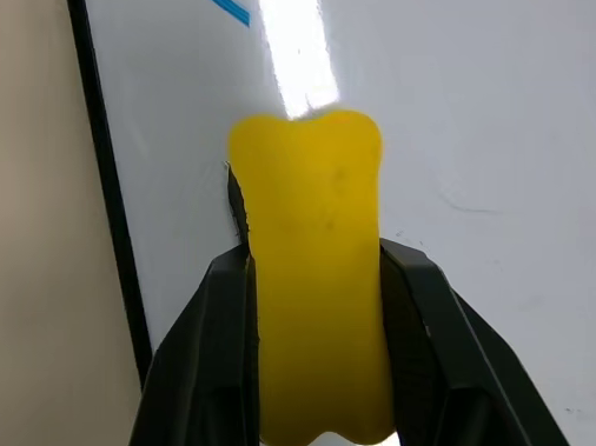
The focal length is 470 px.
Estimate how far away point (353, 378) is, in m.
0.082
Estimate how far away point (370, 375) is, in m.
0.082
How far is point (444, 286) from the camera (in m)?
0.077
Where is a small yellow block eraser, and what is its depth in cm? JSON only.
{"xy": [306, 175], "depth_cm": 9.0}
